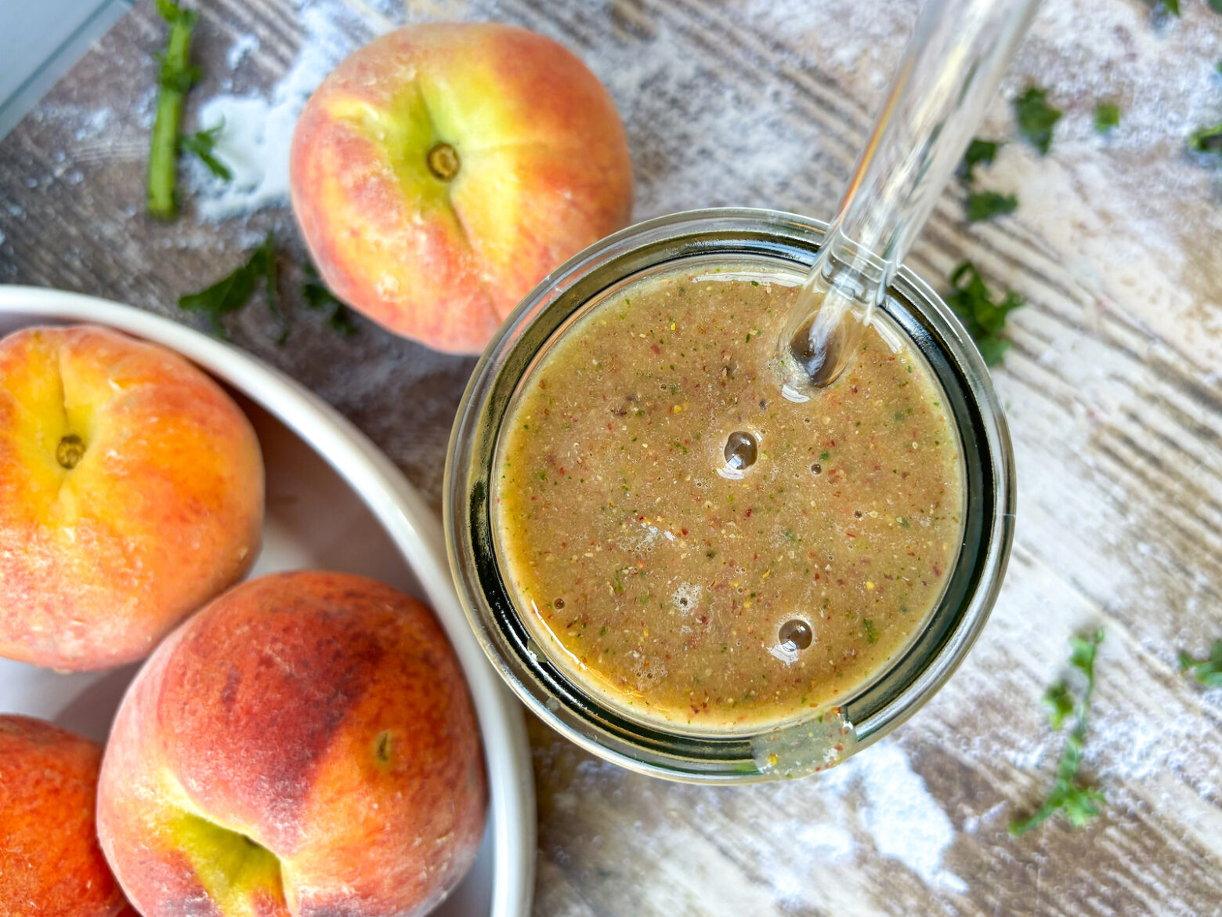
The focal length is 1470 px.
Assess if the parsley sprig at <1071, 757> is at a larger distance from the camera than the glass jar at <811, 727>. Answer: yes
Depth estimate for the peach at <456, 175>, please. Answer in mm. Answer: 280mm
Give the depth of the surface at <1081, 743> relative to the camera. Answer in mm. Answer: 306mm
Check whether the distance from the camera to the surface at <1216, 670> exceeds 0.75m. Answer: no
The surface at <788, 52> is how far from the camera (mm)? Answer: 312mm
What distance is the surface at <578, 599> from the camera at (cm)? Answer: 26.1cm
